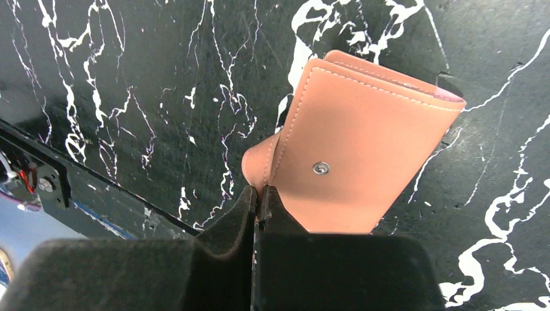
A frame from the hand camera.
From the viewpoint of this photo, the surface at [287, 191] is 17.0 cm away.
In this image, the depth of the surface at [269, 206] is roughly 10.8 cm.
Of the surface at [469, 91] and the surface at [442, 270], the one in front from the camera's view is the surface at [469, 91].
The distance from the camera to the surface at [92, 93] is 25.5 cm.
The distance between the lens and the surface at [526, 152] is 14.3 cm.
Relative to the camera, the surface at [432, 256] sits at a depth of 19.0 cm.
In the real scene, the surface at [526, 152] and the surface at [442, 270] are separated by 9.5 cm, point to point.
